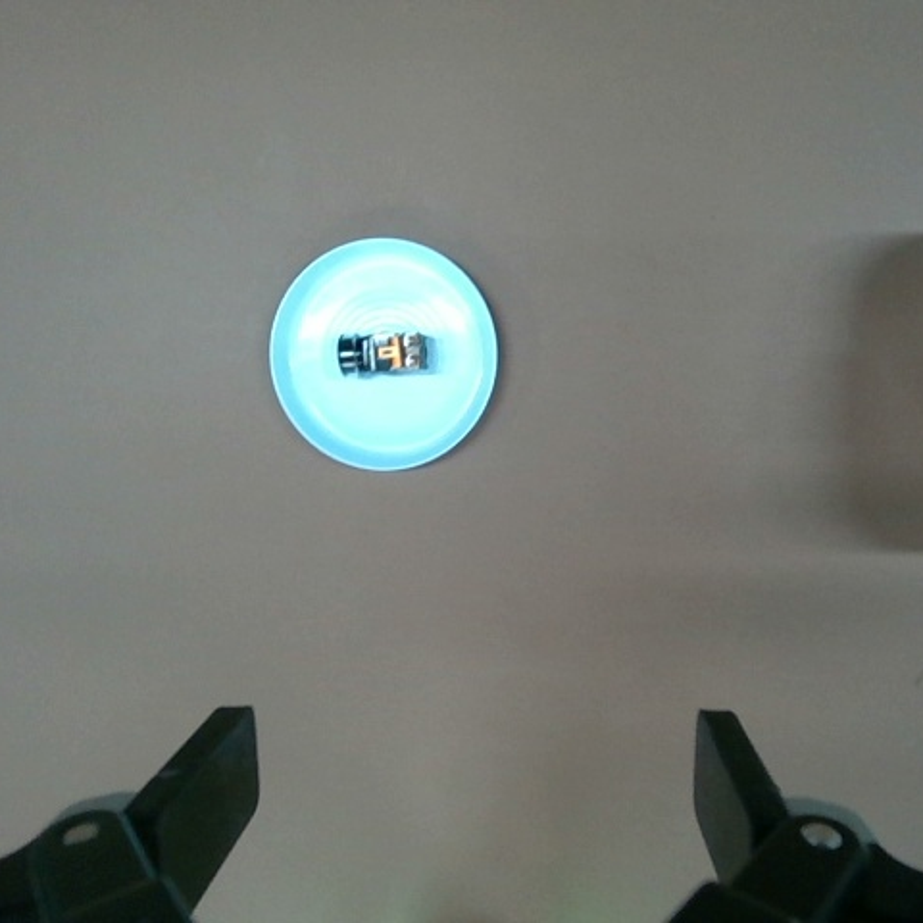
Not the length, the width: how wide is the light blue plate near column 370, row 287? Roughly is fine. ~18 cm
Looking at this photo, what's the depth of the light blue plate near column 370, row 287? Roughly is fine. ~60 cm
